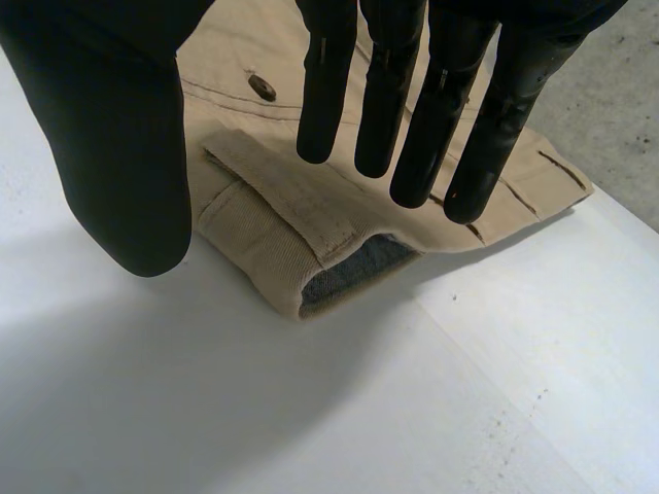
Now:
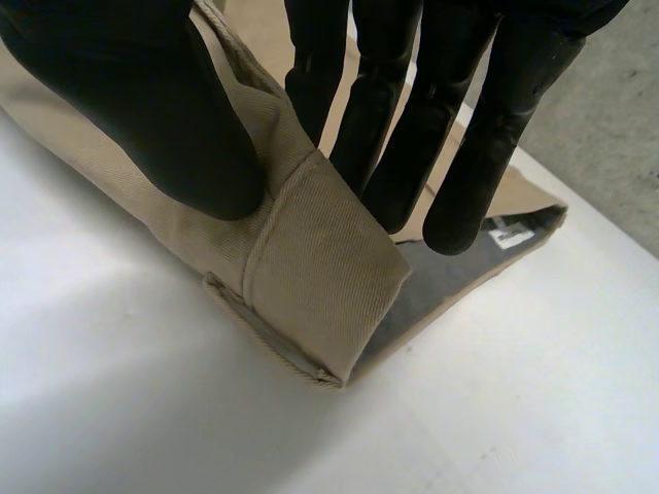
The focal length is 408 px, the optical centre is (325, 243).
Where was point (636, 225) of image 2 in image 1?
[624, 191]
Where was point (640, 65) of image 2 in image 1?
[628, 30]
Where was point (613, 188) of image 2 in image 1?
[601, 155]
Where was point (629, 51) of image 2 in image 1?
[618, 17]
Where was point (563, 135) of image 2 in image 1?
[553, 103]
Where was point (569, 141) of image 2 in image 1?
[559, 109]
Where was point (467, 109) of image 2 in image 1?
hidden
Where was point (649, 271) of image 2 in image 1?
[638, 233]
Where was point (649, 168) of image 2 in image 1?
[636, 133]
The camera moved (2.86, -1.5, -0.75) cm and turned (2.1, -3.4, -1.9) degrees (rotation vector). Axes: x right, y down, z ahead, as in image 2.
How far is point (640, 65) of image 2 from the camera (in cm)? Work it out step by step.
Same point in image 1: (628, 30)
Lens distortion: small
With the camera's turn undone = (628, 30) rotated by (-2.1, 3.4, 1.9) degrees = (668, 50)
Disparity in x = 668 - 640 = 28 px
Pixels from centre = 668 - 325 = 343 px
Depth = (focal length * move right - pixels from centre * move ahead) / disparity = (408 * 2.86 - 343 * (-0.75)) / 28 = (1166.88 - (-257.25)) / 28 = 1424.13 / 28 = 50.9 cm
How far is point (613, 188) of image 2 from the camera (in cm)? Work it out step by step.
Same point in image 1: (601, 155)
Lens distortion: small
With the camera's turn undone = (601, 155) rotated by (-2.1, 3.4, 1.9) degrees = (638, 177)
Disparity in x = 638 - 613 = 25 px
Pixels from centre = 638 - 325 = 313 px
Depth = (focal length * move right - pixels from centre * move ahead) / disparity = (408 * 2.86 - 313 * (-0.75)) / 25 = (1166.88 - (-234.75)) / 25 = 1401.63 / 25 = 56.1 cm
